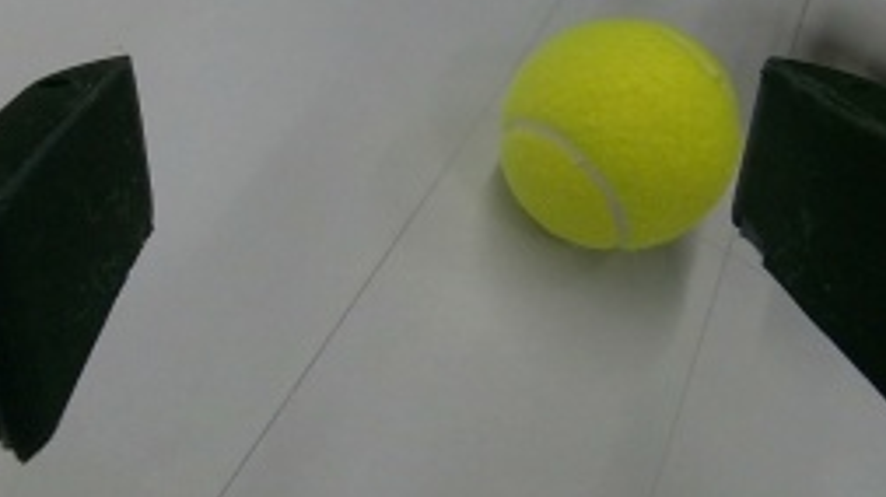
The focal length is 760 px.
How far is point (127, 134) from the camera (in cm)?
9.6
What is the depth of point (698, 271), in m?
0.24
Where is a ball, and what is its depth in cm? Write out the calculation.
Location: (625, 138)
Opposite edges: (621, 19), (621, 246)
Size in the image = 246 - 19 = 227 px
Physical size ~ 6.1 cm
Depth = focal length * physical size / size in the image = 760 * 6.1 / 227 = 20.4 cm
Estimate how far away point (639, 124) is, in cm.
18.8
